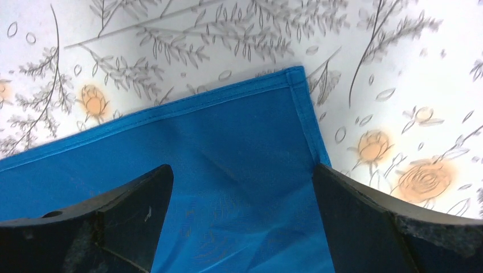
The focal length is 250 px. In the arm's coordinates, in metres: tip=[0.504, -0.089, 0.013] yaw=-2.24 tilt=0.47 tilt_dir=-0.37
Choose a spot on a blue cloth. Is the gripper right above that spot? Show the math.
Blue cloth: pixel (233, 136)
Where the gripper would land: (244, 163)
Gap right in the picture: about -0.007 m
Gap up in the picture: about 0.019 m
Picture right, in the arm's axes = (cos(yaw), sin(yaw)) = (cos(-2.24), sin(-2.24)) = (-0.620, -0.784)
Picture up, in the arm's axes = (-sin(yaw), cos(yaw)) = (0.784, -0.620)
Move = gap right * picture right + gap up * picture up = -0.007 * (-0.620, -0.784) + 0.019 * (0.784, -0.620) = (0.019, -0.006) m
New position = tip + move = (0.504, -0.089) + (0.019, -0.006) = (0.523, -0.095) m
Length of the move = sqrt(0.019^2 + (-0.006)^2) = 0.01992 m
Lined up (within 0.02 m)? 0.01992 < 0.02, so yes
